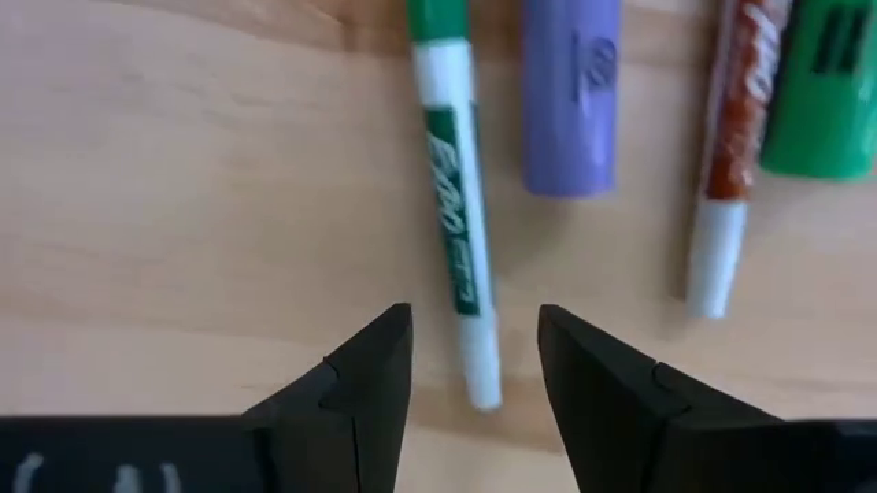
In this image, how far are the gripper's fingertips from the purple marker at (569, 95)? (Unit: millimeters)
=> about 57 mm
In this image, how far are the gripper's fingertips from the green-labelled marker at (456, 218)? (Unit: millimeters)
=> about 29 mm
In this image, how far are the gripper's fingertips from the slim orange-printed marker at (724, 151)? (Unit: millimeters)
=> about 68 mm
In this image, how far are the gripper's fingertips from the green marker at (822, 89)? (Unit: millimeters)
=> about 85 mm
